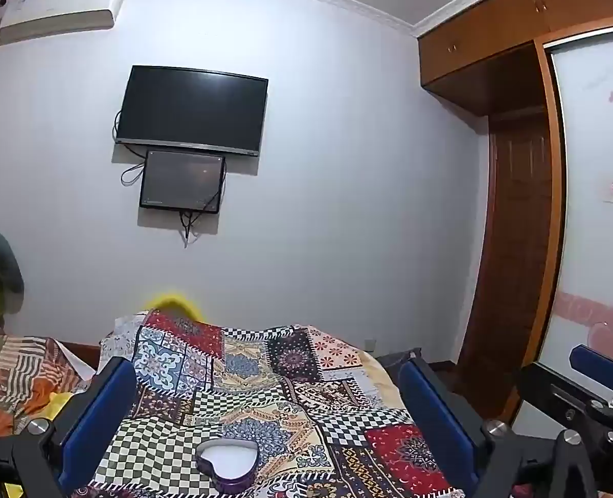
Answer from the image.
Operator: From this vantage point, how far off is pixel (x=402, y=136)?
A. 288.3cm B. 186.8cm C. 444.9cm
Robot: B
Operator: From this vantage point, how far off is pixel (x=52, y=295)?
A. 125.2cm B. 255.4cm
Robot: A
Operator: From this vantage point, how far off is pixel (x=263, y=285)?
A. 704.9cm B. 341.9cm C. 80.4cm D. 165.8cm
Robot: D
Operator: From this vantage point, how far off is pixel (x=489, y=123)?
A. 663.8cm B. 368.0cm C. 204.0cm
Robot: C
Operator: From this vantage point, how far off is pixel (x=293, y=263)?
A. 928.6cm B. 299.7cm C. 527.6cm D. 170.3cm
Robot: D
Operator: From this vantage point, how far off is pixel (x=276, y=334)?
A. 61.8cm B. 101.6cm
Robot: B
